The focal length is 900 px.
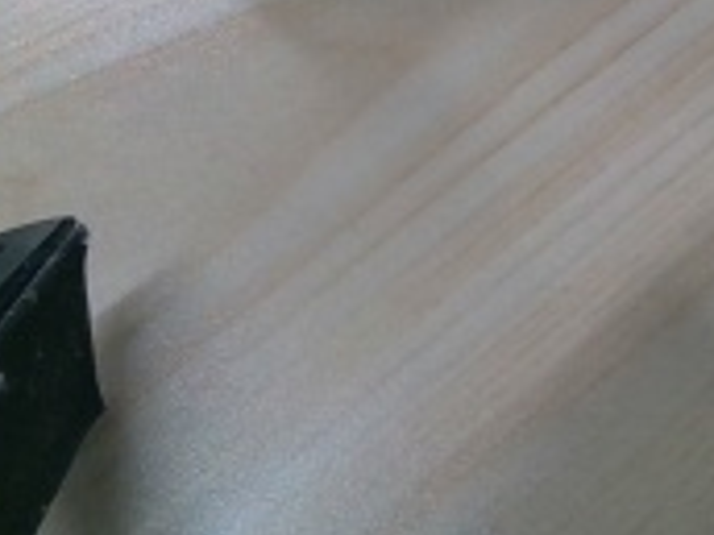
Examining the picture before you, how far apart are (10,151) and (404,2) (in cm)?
5.8

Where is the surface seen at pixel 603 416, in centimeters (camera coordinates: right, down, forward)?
(2.8, 1.7, 10.4)

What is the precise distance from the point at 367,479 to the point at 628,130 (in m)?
0.058

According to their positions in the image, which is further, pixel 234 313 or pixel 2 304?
pixel 234 313

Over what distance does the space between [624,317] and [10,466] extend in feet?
0.230

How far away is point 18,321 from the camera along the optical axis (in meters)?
0.075

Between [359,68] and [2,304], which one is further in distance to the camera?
[359,68]

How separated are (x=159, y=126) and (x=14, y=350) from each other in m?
0.052

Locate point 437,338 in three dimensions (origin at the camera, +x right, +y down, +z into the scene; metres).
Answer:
(0.010, 0.008, 0.107)

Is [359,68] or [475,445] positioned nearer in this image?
[475,445]

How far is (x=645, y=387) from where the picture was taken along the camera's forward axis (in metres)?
0.105

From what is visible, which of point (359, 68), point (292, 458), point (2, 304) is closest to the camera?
point (2, 304)

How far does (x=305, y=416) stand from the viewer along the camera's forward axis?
0.103 metres

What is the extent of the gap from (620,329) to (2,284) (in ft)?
0.227

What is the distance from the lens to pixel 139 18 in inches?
4.98

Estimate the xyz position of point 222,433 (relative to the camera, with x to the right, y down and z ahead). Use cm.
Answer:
(-1.5, 1.8, 10.2)

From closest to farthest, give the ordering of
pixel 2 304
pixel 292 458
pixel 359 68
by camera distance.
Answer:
pixel 2 304, pixel 292 458, pixel 359 68

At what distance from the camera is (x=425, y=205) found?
0.114 m

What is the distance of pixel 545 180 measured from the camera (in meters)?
0.116

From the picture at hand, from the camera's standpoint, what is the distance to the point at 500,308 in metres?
0.109

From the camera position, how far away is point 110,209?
0.372 ft

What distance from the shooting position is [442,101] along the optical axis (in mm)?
121
